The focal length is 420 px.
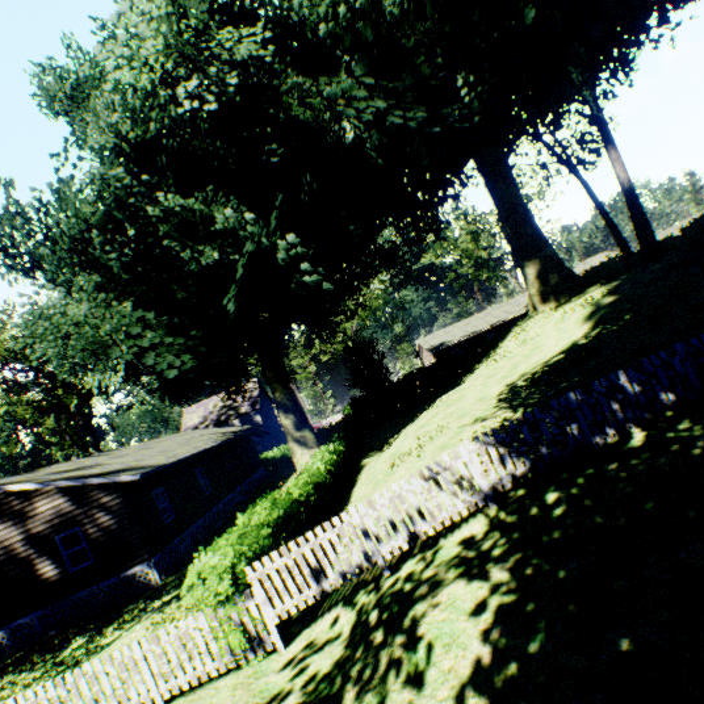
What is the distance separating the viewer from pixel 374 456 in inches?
931

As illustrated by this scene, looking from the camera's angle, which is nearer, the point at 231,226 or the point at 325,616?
the point at 325,616

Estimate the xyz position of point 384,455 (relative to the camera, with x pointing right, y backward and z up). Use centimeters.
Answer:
(138, -1704, -429)

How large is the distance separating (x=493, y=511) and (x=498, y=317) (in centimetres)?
4797

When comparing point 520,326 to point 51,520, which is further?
point 520,326

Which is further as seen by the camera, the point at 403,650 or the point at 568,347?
the point at 568,347

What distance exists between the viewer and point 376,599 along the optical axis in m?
7.82

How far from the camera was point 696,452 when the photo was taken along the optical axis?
6.57 metres

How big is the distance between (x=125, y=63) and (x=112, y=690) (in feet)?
69.6

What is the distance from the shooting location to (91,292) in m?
19.2

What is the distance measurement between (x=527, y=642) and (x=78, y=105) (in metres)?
26.2

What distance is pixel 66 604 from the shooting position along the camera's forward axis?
57.4 ft

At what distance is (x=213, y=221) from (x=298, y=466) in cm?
1557

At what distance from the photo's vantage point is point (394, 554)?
29.3ft

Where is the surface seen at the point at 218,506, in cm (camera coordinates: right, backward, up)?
(-788, -2530, -933)

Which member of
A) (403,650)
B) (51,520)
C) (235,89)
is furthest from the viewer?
(51,520)

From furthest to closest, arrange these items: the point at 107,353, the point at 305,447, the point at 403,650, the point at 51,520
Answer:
1. the point at 305,447
2. the point at 107,353
3. the point at 51,520
4. the point at 403,650

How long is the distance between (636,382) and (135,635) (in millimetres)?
15374

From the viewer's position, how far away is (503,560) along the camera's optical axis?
6.80 metres

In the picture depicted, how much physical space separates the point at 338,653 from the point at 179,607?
8561 mm

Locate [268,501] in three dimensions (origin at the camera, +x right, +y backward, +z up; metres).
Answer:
(-2.52, -12.95, -4.64)

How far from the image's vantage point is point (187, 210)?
16708 millimetres

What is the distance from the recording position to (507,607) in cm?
578
